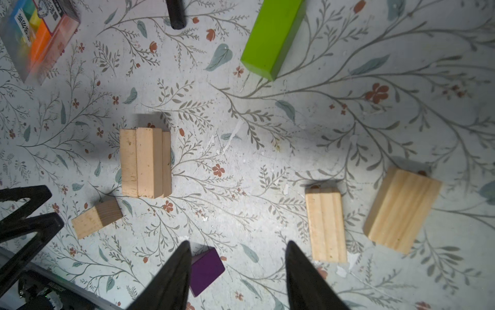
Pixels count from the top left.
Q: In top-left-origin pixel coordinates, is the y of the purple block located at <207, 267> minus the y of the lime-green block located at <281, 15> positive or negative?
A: positive
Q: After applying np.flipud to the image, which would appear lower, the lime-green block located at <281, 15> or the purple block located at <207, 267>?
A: the lime-green block
